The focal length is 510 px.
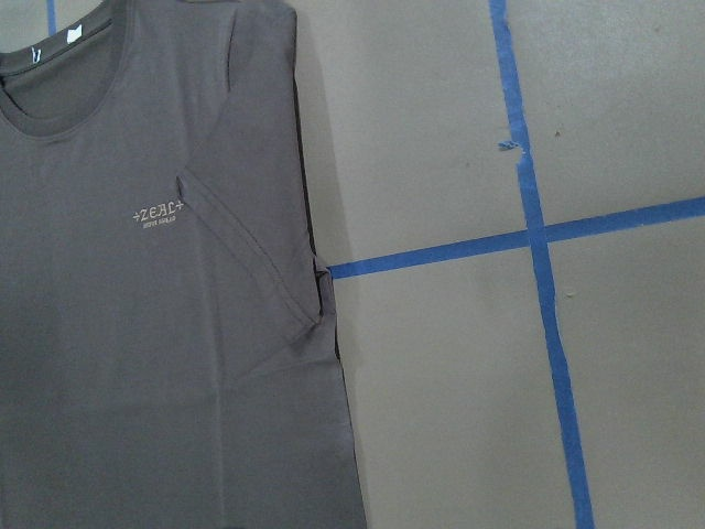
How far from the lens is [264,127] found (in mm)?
384

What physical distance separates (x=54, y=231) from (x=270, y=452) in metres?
0.292

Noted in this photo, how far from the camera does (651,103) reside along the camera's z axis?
0.282 m

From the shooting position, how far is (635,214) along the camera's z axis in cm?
28.4

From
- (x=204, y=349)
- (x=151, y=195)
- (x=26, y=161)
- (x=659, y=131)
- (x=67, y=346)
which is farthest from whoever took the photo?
(x=26, y=161)

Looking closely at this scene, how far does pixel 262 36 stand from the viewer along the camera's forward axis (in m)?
0.388

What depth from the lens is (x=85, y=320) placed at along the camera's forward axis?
45.1cm

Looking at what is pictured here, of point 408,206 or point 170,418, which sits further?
point 170,418

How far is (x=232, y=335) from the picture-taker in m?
0.387

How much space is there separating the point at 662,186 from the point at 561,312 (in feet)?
0.287

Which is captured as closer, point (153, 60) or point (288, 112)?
point (288, 112)

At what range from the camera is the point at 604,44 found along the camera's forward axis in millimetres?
293

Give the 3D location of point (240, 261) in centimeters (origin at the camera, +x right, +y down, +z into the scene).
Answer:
(-8.6, -0.1, 38.8)

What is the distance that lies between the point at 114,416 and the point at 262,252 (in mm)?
200

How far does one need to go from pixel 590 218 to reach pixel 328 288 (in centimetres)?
17.2

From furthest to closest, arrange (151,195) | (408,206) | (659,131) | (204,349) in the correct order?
1. (151,195)
2. (204,349)
3. (408,206)
4. (659,131)

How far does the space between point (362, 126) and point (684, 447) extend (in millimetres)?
270

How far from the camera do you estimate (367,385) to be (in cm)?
34.4

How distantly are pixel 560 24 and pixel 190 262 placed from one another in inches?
12.16

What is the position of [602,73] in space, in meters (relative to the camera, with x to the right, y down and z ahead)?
(0.143, -0.109, 0.293)

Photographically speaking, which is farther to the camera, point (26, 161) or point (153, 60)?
point (26, 161)

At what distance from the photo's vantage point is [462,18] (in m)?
0.327

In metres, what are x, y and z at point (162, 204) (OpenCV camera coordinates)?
(-0.158, -0.048, 0.421)
